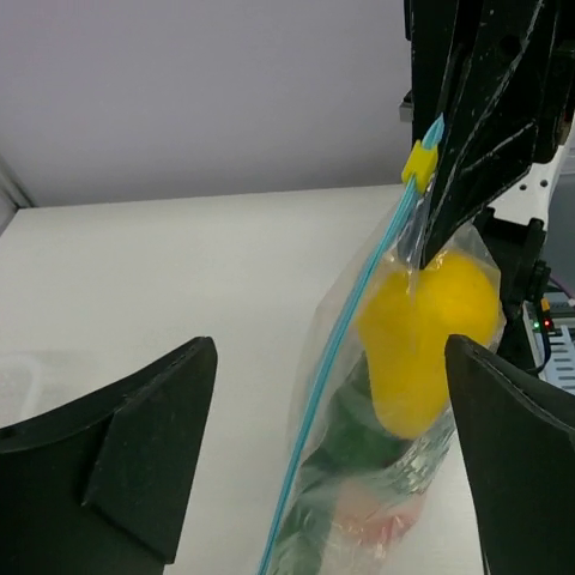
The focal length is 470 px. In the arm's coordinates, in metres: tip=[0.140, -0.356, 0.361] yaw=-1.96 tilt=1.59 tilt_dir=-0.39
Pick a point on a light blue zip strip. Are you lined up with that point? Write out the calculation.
Light blue zip strip: at (433, 137)
Going straight down, the gripper lands at: (387, 569)
Offset right in the image ≈ 0.042 m
Offset up in the image ≈ 0.071 m
Image right, in the arm's axes = (cos(yaw), sin(yaw)) = (cos(-1.96), sin(-1.96)) = (-0.379, -0.925)
Image up, in the arm's axes = (-sin(yaw), cos(yaw)) = (0.925, -0.379)
Move = offset right × image right + offset up × image up = 0.042 × (-0.379, -0.925) + 0.071 × (0.925, -0.379) = (0.050, -0.066) m
New position = tip + move = (0.140, -0.356) + (0.050, -0.066) = (0.190, -0.422) m
Distance to move = √(0.050² + (-0.066)²) = 0.083 m
Lined up (within 0.02 m)? 0.083 ≥ 0.02, so no
